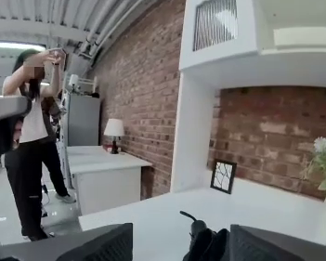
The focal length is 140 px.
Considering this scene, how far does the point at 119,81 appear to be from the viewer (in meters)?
1.92

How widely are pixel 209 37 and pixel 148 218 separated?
64.1 cm

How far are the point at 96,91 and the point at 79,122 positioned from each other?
0.98 meters

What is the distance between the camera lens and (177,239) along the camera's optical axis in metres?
0.28

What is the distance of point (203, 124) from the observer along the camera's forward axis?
664 millimetres

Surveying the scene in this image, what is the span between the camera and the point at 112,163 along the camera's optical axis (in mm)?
1065

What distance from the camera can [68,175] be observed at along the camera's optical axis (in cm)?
205.5

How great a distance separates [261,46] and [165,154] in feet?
2.96

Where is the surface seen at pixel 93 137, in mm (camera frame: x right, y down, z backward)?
(-1193, 99, -2302)

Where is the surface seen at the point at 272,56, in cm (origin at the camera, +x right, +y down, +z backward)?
(30.1, -22.4, -31.9)

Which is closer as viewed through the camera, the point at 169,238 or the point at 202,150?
the point at 169,238

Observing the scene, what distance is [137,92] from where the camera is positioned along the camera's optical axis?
1477 mm

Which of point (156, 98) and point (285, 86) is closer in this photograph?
point (285, 86)

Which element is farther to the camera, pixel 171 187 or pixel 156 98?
pixel 156 98

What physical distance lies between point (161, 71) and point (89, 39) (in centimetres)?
189.8

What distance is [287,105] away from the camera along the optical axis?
47.7cm

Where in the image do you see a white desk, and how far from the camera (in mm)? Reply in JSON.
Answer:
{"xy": [107, 170], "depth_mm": 938}

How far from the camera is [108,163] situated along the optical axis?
3.468 ft
